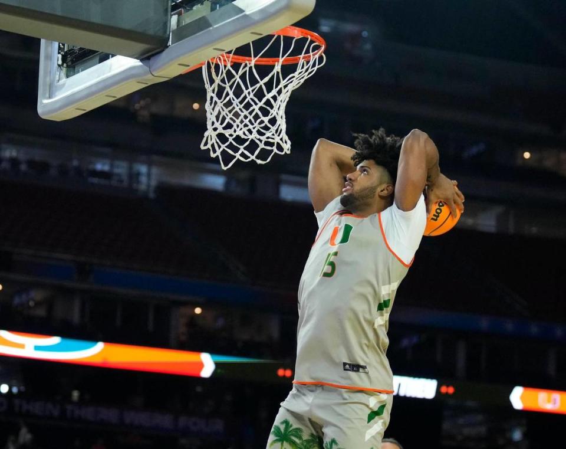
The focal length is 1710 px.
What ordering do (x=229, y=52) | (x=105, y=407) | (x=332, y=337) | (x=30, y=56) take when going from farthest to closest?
(x=30, y=56), (x=105, y=407), (x=229, y=52), (x=332, y=337)

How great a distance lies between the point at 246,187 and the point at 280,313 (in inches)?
278

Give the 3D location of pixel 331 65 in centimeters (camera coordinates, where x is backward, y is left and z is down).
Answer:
(-2816, -80, -261)

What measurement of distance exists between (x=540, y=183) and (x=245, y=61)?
71.9ft

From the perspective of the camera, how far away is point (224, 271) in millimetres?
21953

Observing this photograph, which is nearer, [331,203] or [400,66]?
[331,203]

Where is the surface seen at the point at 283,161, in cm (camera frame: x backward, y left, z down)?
(-2834, 0, -105)

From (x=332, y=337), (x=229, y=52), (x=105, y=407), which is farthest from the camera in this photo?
(x=105, y=407)

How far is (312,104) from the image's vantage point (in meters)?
28.3

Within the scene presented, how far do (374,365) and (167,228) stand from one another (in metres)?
18.1

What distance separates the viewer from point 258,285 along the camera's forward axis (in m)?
21.2

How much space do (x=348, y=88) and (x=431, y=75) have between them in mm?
1751

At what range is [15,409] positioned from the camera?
1934 cm

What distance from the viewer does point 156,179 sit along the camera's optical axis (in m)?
27.3

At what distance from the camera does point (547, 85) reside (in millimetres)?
29937

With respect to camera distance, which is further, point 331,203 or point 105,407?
point 105,407

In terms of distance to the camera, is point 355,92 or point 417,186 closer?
point 417,186

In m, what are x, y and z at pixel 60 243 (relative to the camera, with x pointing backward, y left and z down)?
(-21.39, 2.78, 0.24)

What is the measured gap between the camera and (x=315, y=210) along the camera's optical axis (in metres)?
6.83

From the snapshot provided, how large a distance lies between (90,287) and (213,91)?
434 inches

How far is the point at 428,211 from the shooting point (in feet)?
20.7

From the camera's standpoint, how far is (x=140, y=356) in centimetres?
1878

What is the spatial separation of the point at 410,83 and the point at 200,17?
2316 centimetres
